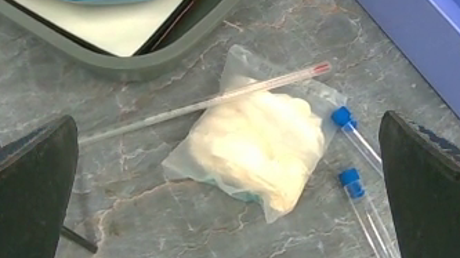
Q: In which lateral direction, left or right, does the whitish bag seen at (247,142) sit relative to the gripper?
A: Right.
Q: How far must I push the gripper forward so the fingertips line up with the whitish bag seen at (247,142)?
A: Approximately 10.3 cm.
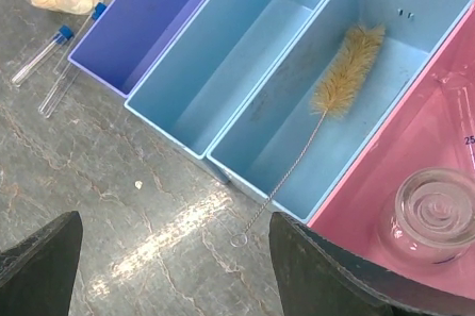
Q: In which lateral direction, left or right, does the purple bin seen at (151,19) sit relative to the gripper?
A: Left.
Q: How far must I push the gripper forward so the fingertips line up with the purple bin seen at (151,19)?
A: Approximately 25.9 cm.
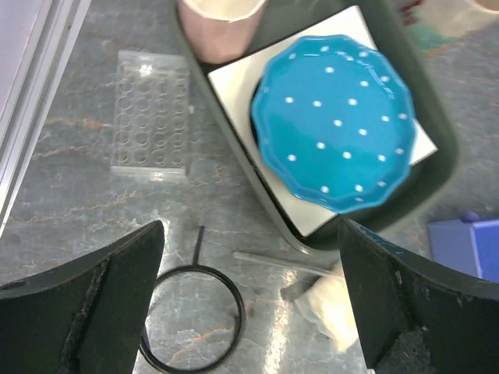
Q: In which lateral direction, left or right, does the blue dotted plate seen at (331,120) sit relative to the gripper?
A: Right.
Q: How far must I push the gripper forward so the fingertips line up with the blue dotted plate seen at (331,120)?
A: Approximately 19.8 cm.
